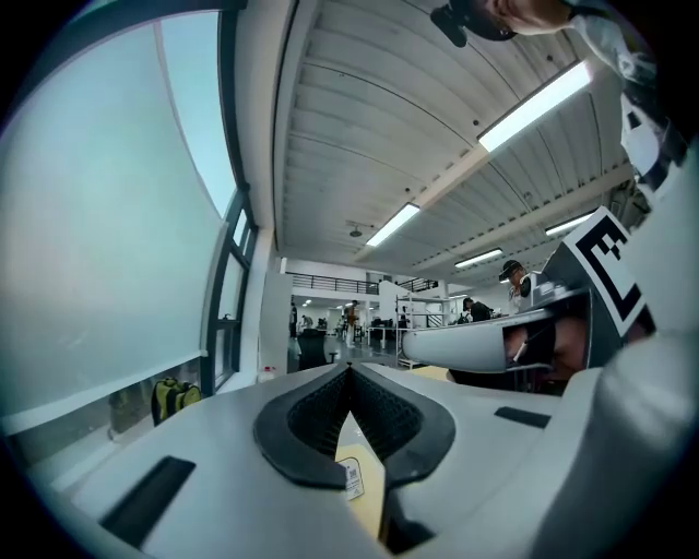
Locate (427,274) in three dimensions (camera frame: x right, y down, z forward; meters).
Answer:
(2.294, -0.238, 4.540)

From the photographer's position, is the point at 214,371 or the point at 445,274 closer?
the point at 214,371

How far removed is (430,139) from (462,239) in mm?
2491

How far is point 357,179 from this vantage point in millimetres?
1876

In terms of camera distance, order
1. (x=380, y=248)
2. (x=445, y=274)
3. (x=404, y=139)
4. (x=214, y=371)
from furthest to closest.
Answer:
(x=445, y=274) → (x=380, y=248) → (x=404, y=139) → (x=214, y=371)

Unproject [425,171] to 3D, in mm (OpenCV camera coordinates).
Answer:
(917, -1330, 1657)

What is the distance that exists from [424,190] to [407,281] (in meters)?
4.038

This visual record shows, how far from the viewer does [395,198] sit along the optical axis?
2.153m

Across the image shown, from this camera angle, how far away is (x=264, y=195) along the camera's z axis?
177.8cm

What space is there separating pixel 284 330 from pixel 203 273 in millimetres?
1358

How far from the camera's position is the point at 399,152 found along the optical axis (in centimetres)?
145.4

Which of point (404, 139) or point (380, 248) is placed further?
point (380, 248)

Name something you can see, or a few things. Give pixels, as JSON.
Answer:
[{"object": "small white printed label", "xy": [350, 479]}]

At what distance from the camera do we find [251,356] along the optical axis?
1930mm

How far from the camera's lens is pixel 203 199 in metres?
0.909

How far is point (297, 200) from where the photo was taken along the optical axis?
88.83 inches

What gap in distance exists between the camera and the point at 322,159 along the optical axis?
5.258ft

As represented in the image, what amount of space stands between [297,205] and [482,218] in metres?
3.140
